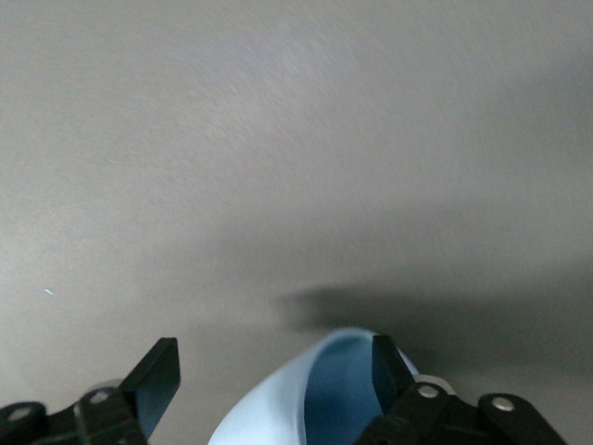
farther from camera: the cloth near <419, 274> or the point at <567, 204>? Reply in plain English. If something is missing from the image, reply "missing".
missing
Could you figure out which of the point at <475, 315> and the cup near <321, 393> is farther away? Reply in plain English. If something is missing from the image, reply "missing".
Of the point at <475, 315> and the cup near <321, 393>, the one farther from the camera is the cup near <321, 393>.
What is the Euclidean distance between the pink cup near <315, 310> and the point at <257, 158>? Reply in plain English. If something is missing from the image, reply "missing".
missing
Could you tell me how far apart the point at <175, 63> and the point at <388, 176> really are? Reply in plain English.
The real-world distance between the point at <175, 63> and the point at <388, 176> is approximately 0.112 metres.
